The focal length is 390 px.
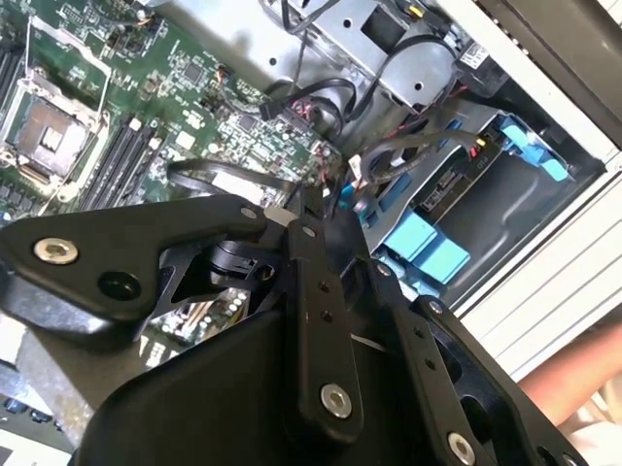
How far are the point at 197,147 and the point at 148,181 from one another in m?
0.058

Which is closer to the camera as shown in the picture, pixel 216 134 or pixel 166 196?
pixel 216 134

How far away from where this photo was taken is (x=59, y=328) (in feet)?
0.207

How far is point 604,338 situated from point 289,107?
61.5 centimetres

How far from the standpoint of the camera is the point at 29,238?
66mm

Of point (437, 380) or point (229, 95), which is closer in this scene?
point (437, 380)

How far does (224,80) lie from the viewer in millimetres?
319

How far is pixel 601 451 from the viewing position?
0.577m

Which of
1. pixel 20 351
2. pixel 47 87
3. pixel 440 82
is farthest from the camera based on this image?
pixel 47 87

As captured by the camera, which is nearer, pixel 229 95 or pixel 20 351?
pixel 20 351

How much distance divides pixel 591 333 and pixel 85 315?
74.9 cm

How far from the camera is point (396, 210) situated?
0.245 m

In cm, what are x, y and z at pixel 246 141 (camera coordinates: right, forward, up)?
(-5.6, 34.2, 8.1)

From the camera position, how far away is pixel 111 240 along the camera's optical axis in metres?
0.075

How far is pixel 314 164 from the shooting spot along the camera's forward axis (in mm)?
353

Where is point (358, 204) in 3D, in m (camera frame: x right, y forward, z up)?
(0.032, 0.259, 0.019)

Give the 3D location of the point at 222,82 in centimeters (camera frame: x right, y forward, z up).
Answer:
(-7.3, 31.9, 12.5)

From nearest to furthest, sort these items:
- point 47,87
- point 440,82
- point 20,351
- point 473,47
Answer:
1. point 20,351
2. point 473,47
3. point 440,82
4. point 47,87

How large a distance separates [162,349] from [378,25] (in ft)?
1.225

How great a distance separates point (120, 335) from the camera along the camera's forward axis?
65 mm

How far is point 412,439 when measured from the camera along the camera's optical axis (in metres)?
0.069

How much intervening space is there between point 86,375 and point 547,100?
0.220 meters

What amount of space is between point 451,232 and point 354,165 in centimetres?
9.3
